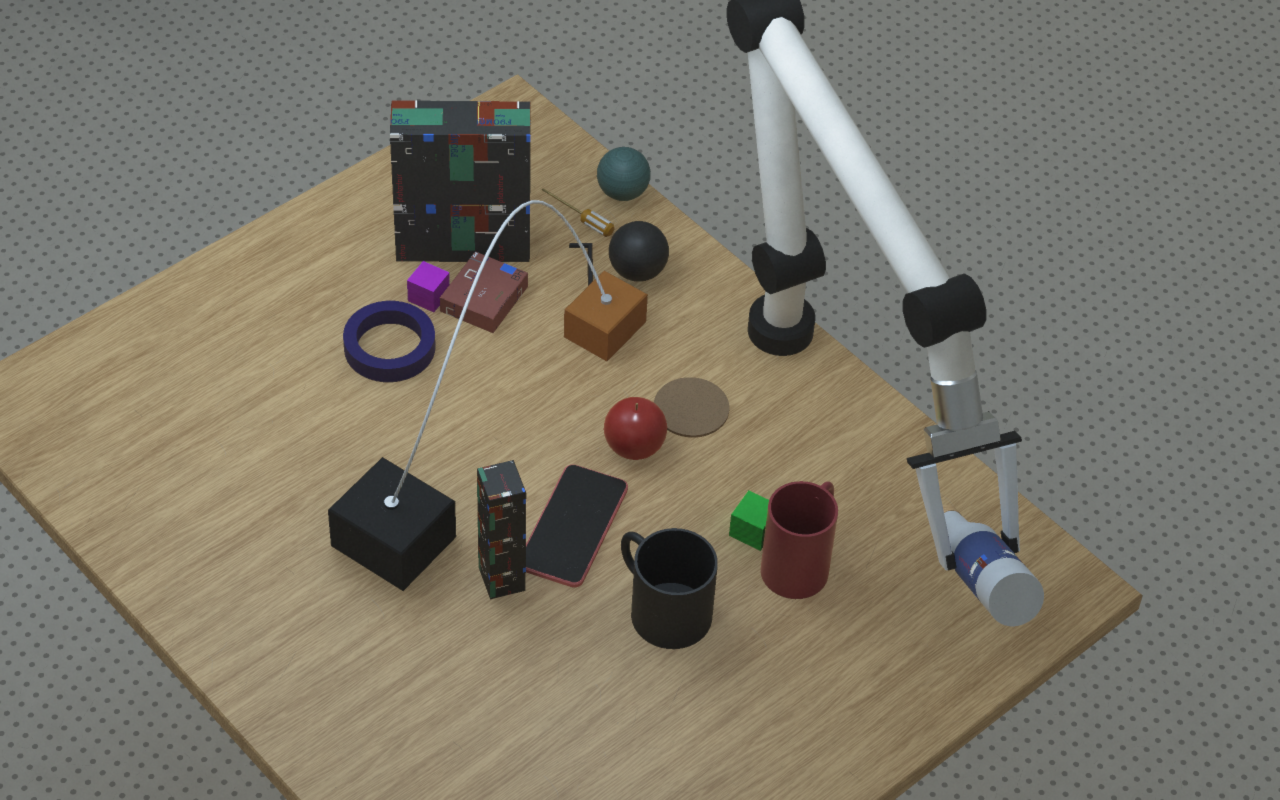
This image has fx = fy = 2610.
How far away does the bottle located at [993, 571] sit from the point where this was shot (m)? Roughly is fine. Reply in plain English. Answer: Close to 2.7 meters.
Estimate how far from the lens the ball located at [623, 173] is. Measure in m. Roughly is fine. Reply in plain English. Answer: Depth: 3.2 meters.
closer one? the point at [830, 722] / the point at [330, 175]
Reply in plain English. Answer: The point at [830, 722], by the look of it.
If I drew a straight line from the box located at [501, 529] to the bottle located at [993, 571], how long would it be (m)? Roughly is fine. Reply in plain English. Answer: My estimate is 0.5 meters.
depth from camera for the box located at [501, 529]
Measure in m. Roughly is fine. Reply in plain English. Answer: Its depth is about 2.7 meters.
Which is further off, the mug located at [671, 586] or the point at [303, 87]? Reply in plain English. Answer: The point at [303, 87] is the more distant one.
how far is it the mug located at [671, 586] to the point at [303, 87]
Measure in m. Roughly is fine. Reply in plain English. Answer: Close to 1.8 meters.
